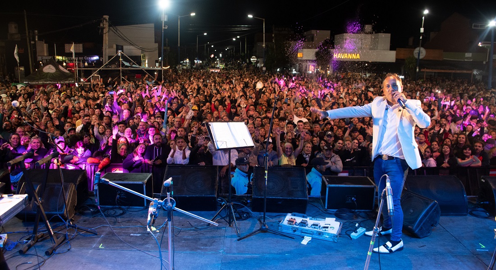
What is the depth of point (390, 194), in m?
2.44
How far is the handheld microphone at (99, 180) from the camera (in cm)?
295.1
